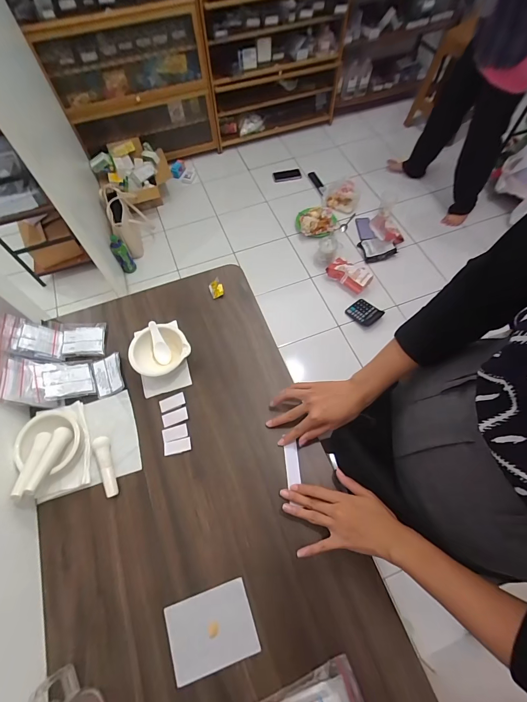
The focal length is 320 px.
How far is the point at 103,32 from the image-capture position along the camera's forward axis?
1.533 metres

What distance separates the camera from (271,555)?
0.465 m

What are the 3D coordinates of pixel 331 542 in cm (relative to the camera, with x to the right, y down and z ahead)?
(9.2, 25.9, 43.2)

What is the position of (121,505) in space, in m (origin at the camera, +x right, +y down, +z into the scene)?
(-0.219, 0.238, 0.492)

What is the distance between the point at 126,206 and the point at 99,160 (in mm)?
296

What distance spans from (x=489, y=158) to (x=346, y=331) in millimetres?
1083

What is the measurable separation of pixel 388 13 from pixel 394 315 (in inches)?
76.15

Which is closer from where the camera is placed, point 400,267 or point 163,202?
point 400,267

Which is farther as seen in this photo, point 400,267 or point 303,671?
point 400,267

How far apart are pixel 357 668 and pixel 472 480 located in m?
0.281

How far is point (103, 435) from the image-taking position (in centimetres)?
54.4

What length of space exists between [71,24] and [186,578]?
2198mm

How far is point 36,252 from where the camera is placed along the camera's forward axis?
1479mm

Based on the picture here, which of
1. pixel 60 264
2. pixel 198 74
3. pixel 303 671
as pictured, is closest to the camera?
pixel 303 671

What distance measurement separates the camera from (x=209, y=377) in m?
0.577

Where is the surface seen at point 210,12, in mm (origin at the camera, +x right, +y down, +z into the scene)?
(-261, -1669, 1575)

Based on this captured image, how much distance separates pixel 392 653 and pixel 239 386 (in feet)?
1.370

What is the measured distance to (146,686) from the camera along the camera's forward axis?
0.405 m

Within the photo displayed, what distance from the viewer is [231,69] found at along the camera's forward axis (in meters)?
1.843

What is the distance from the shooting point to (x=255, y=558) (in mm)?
463

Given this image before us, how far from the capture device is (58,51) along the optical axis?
4.824 ft

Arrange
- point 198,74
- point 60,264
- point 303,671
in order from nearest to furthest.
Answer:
point 303,671, point 60,264, point 198,74

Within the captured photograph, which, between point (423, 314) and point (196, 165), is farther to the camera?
point (196, 165)
